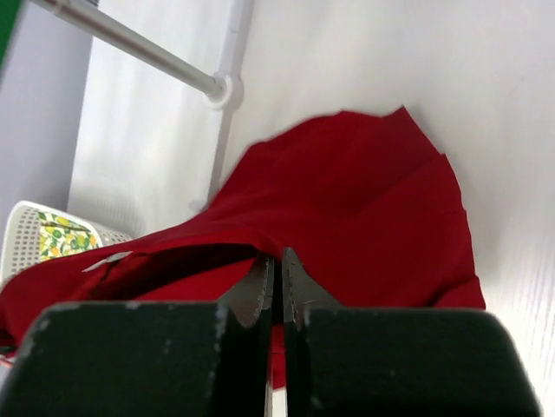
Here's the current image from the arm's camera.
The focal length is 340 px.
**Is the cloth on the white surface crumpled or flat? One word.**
Crumpled

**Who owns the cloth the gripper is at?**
Can't tell from the photo.

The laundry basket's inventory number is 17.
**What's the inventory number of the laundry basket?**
It's 17.

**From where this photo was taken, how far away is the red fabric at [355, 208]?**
36.6 centimetres

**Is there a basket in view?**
Yes, there's a white basket at the left edge.

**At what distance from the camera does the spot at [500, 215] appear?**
32.7 centimetres

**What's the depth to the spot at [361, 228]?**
35.6 centimetres

